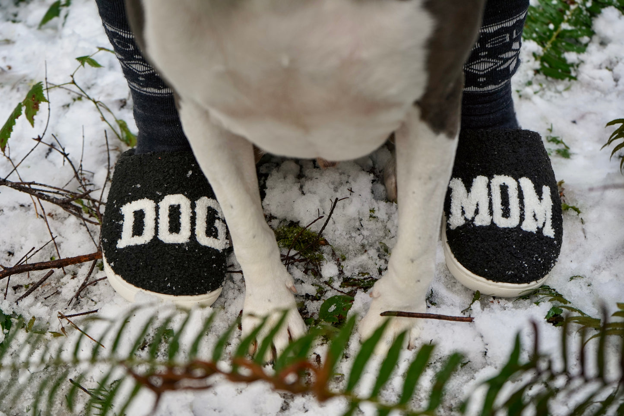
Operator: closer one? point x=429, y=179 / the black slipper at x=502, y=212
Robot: point x=429, y=179
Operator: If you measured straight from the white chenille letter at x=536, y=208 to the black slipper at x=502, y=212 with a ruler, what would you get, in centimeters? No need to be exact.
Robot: 3
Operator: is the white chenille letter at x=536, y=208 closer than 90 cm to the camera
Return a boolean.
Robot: True
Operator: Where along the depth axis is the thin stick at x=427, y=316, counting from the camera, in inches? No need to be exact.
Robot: 22
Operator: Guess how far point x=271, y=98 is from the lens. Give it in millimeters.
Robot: 415
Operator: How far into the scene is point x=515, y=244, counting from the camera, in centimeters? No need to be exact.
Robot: 59
